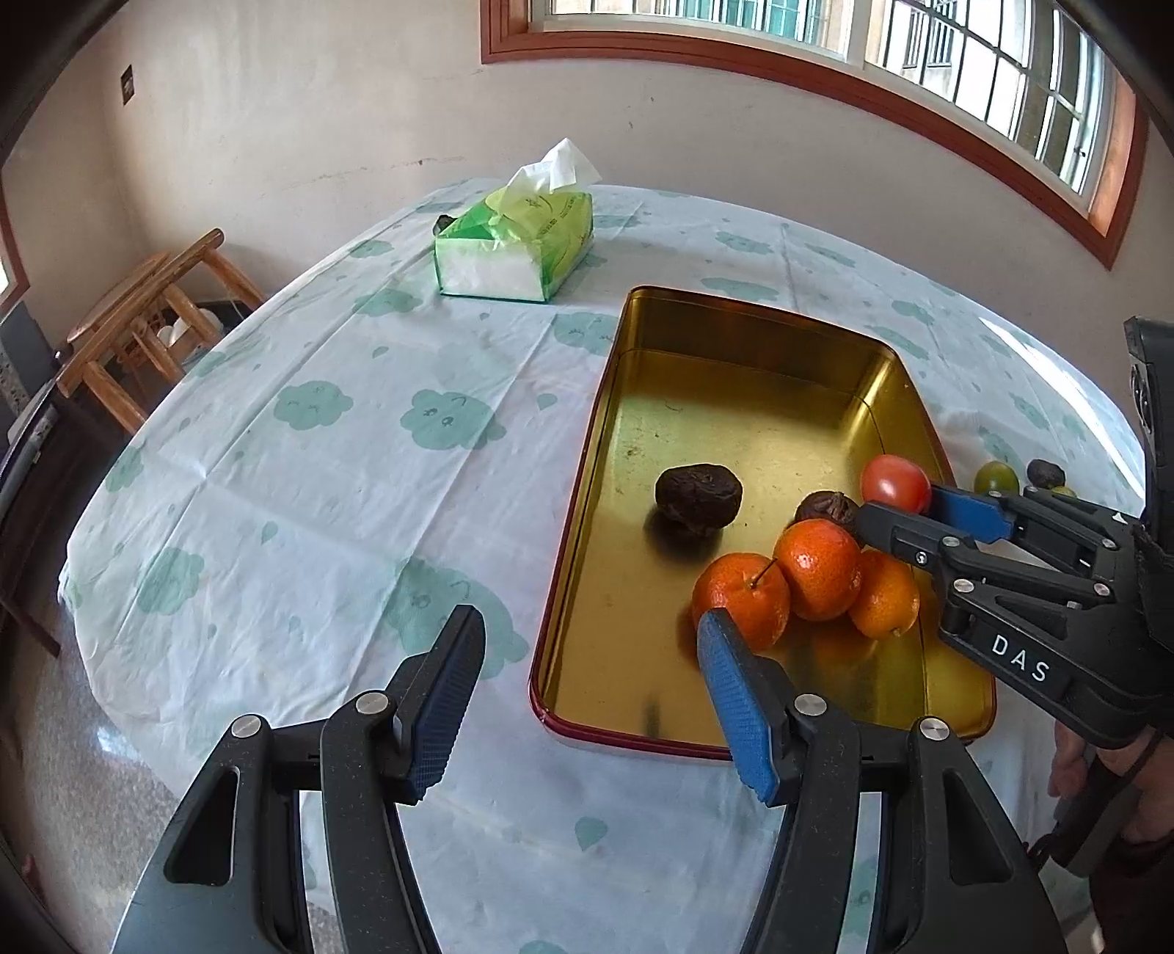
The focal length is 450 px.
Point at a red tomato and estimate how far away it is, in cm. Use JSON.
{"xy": [894, 481], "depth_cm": 15.3}
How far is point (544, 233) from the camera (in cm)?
29.4
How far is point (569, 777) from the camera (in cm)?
14.2
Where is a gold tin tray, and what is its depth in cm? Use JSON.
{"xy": [784, 398], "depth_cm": 26.0}
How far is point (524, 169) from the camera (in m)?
0.295
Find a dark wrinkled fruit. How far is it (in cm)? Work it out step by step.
Position in the image: (698, 498)
Edge pixels: (656, 499), (741, 499)
Span in the image = 741 − 656 = 85 px
Actual span ≈ 3.7 cm
Distance = focal length × actual span ÷ span in the image = 450 × 3.7 ÷ 85 = 19.6 cm
